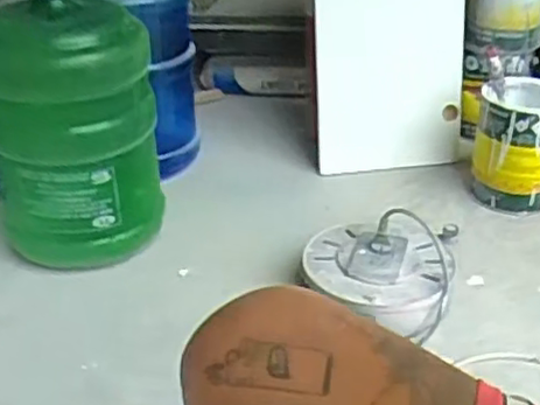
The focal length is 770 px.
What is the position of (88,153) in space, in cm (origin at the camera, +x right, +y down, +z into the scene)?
(-26.1, -7.0, 113.5)

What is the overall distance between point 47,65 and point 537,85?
0.793 metres

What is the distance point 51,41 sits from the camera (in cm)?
105.3

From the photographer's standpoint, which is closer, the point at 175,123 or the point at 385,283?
the point at 385,283

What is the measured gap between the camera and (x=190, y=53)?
4.679 feet

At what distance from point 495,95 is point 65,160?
742 millimetres

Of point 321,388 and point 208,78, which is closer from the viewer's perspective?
point 321,388

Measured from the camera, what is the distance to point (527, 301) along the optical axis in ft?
3.802

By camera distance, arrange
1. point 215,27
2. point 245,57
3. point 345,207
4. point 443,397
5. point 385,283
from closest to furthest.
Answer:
1. point 443,397
2. point 385,283
3. point 345,207
4. point 215,27
5. point 245,57

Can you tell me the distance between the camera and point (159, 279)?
1.233 m

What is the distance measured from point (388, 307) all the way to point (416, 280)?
0.233ft

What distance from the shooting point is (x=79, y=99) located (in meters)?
1.097

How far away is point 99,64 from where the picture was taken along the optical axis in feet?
3.543

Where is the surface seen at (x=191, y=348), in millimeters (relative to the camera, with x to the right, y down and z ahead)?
(-48, 91, 481)

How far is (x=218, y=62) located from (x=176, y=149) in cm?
39.4

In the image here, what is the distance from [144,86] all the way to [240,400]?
33.92 inches

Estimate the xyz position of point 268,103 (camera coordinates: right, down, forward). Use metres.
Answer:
(-0.001, -0.224, 1.748)

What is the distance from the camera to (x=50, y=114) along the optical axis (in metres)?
1.111

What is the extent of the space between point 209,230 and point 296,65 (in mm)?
649

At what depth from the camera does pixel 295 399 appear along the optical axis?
0.434m

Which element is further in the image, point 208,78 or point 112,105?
point 208,78

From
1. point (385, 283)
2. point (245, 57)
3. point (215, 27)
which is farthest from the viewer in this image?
point (245, 57)

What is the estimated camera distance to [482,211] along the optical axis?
54.19 inches
